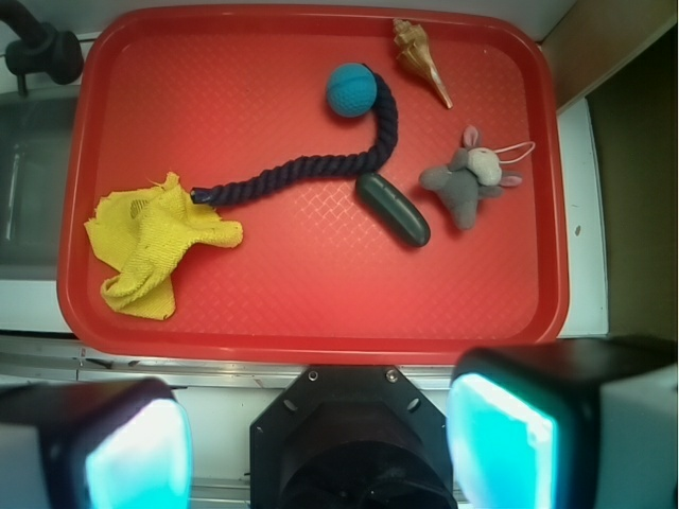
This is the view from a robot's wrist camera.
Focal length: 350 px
Range to the surface at (492, 93)? Report lengths in millimetres. 303 mm
Range to the gray animal at (465, 177)? Report lengths in millimetres. 264 mm
Range to the dark teal capsule at (393, 209)? Report lengths in millimetres. 270 mm
Range to the surface at (41, 187)? Report lengths in millimetres. 283 mm
